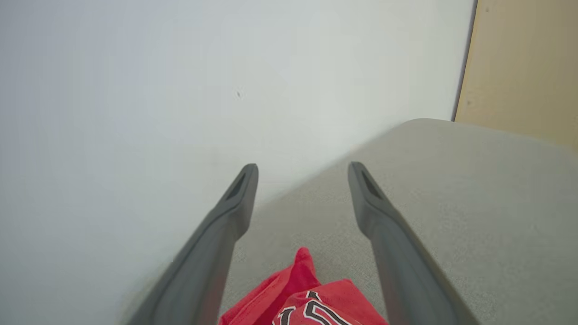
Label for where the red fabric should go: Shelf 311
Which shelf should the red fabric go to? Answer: Shelf 311
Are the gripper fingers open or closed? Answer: Open
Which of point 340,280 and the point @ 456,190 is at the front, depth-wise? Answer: point 340,280
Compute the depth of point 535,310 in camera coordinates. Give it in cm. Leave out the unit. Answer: 22.3
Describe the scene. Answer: Two dark gripper fingers reach over a plain grey surface beside a pale wall. A piece of red fabric with black and white markings is partly in view at the bottom. A tan panel stands in the upper right corner.
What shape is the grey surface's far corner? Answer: Rounded
